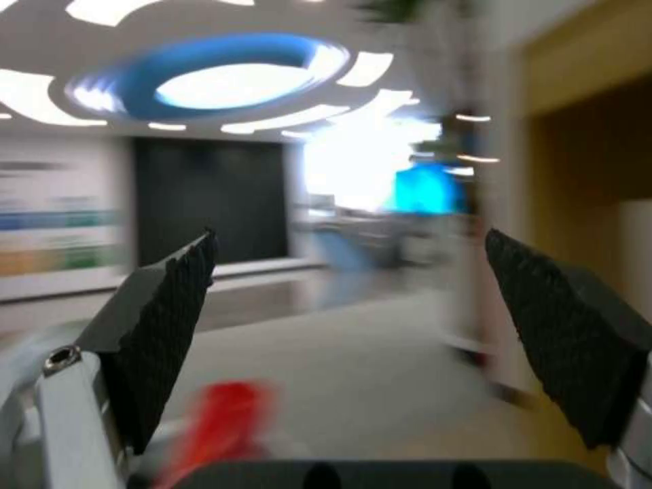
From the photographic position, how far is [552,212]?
23.12 inches

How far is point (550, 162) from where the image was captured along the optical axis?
58.6 cm

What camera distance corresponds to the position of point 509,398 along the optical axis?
1325mm

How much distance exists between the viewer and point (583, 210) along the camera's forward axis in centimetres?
62.7

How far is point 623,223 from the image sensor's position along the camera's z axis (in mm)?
687

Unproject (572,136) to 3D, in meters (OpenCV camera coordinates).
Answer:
(0.463, -0.154, 0.610)

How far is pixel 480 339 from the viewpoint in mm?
1815

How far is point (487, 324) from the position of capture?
5.916 ft

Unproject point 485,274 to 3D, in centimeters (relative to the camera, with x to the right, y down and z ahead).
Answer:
(86.1, 11.9, 176.9)

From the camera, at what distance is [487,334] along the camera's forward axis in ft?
5.915

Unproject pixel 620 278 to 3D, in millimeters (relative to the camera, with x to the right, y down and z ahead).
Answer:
(619, 53, 682)

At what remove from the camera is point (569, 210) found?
60.8 centimetres
